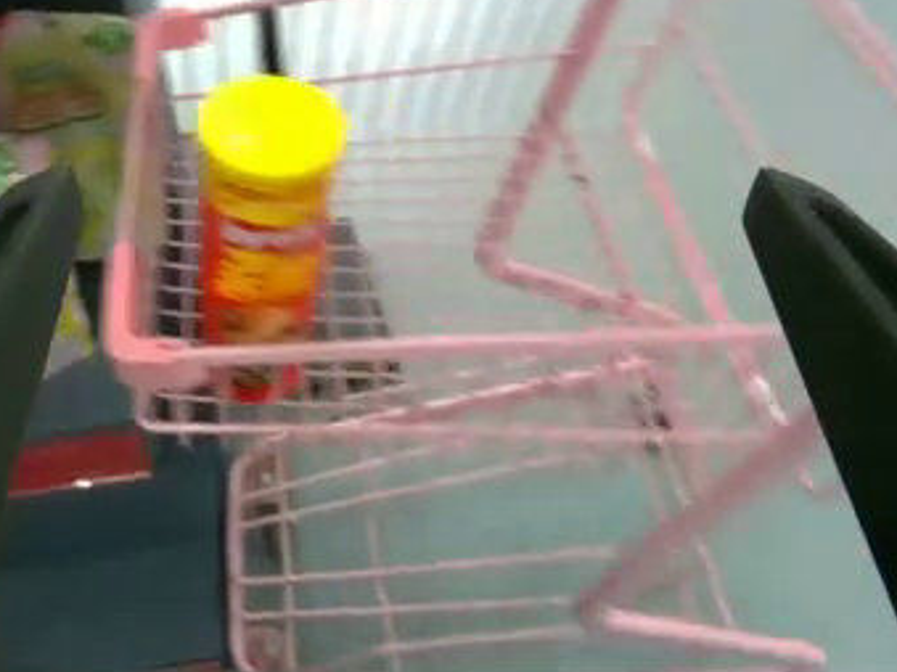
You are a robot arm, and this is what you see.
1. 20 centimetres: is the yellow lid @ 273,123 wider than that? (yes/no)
no
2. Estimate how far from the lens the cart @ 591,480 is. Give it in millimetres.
1156 millimetres
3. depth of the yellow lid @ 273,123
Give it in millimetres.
418 millimetres
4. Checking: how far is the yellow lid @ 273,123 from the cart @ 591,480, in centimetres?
91.0 centimetres
